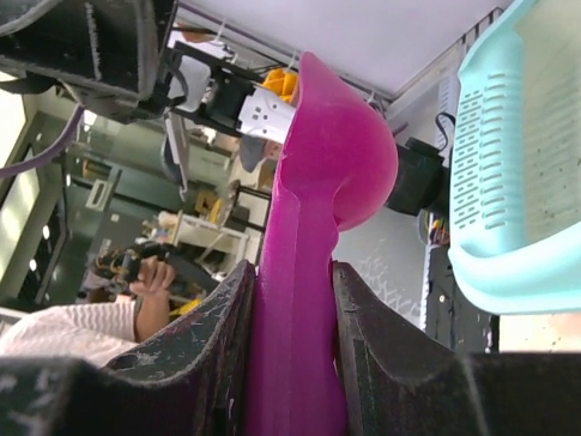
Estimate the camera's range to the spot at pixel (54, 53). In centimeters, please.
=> 23.1 cm.
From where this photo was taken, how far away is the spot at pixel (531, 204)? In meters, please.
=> Approximately 0.511 m.
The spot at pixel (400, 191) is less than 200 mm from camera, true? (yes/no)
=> no
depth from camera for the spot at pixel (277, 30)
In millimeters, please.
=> 832 mm, roughly.
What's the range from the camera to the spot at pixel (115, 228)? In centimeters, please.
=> Roughly 504.7 cm.
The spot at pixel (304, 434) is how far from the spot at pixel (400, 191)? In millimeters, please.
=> Somewhere around 471 mm.
